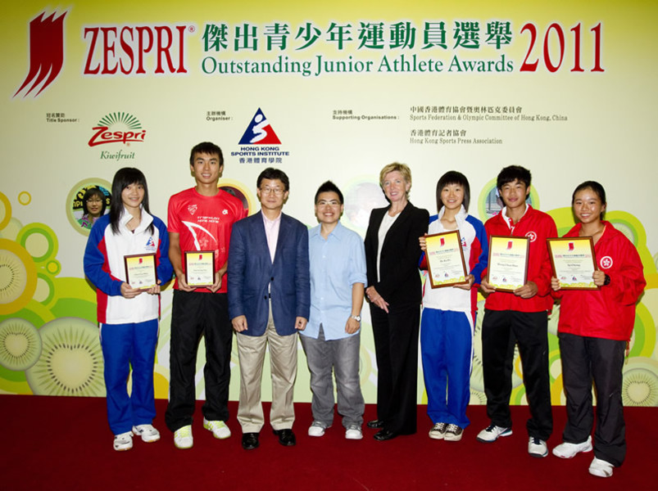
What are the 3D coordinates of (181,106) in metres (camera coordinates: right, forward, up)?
(-1.33, 3.90, 1.25)

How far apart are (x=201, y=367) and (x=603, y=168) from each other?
13.1 feet

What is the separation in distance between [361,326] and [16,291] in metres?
3.23

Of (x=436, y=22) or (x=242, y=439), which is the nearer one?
(x=242, y=439)

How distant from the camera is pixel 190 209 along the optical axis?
3.12 m

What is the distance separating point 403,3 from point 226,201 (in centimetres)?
236

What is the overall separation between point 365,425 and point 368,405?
1.67 ft

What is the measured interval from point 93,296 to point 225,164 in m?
1.75

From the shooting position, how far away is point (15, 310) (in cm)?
405

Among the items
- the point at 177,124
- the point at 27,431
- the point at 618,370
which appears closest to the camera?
the point at 618,370

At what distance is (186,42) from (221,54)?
0.34 metres

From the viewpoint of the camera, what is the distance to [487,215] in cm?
385

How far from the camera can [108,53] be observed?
154 inches

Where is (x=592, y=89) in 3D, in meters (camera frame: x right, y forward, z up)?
(2.30, 3.76, 1.36)

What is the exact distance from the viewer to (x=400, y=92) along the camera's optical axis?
3.82 metres

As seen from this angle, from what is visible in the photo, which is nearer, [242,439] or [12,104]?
[242,439]

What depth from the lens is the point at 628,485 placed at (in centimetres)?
254

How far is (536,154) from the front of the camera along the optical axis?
3.80 meters

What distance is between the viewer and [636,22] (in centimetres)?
374

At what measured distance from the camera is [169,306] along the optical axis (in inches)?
156

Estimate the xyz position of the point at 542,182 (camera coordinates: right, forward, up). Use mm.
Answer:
(1873, 3797, 551)

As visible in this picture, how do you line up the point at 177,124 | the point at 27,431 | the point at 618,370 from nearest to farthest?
the point at 618,370, the point at 27,431, the point at 177,124
